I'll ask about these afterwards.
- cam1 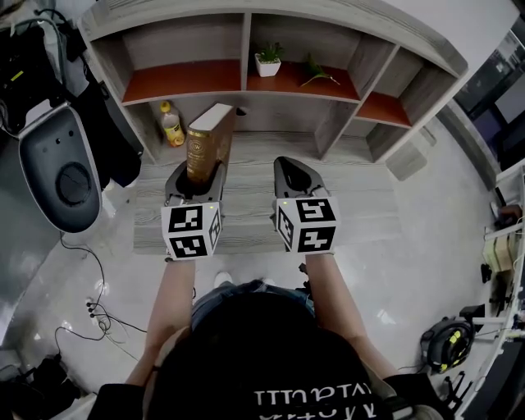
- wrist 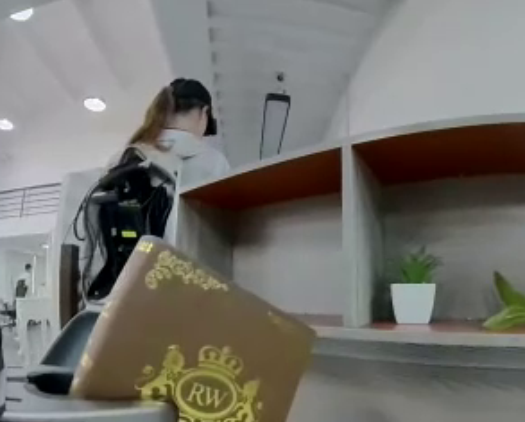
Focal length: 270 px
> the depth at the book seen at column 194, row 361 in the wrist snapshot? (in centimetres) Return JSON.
{"estimate_cm": 16.3}
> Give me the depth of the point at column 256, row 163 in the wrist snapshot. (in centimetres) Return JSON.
{"estimate_cm": 38.8}
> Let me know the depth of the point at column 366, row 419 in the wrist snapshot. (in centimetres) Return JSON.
{"estimate_cm": 30.9}
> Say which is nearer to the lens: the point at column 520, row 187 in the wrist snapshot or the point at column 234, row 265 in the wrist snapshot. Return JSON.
{"estimate": "point at column 520, row 187 in the wrist snapshot"}
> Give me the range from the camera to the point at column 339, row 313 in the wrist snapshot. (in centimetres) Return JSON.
{"estimate_cm": 38.9}
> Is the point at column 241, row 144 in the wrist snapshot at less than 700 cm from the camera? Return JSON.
{"estimate": true}
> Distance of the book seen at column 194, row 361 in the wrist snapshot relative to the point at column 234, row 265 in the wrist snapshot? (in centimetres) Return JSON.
{"estimate_cm": 39.0}
